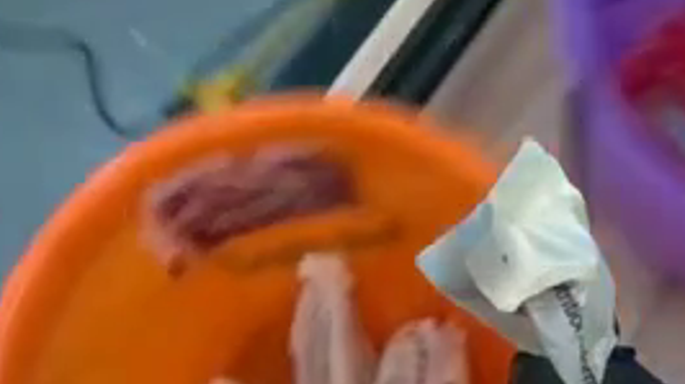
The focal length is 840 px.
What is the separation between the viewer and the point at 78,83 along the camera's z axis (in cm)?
148.4

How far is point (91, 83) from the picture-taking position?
1478 mm

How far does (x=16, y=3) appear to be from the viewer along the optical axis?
156.9 cm

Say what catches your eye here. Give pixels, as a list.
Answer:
- orange bucket (230,364)
- silver-white candy (536,261)

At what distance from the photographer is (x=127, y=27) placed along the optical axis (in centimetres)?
150.0

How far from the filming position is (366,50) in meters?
0.396

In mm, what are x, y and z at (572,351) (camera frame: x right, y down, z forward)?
(29, 20, 102)

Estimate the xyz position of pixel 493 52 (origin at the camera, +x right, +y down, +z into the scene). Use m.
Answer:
(0.072, -0.066, 0.393)

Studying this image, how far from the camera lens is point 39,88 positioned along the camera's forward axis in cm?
149.8

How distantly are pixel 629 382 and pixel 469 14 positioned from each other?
32.0 cm

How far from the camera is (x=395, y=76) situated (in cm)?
38.6

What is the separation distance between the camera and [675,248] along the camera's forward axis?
25.6 cm
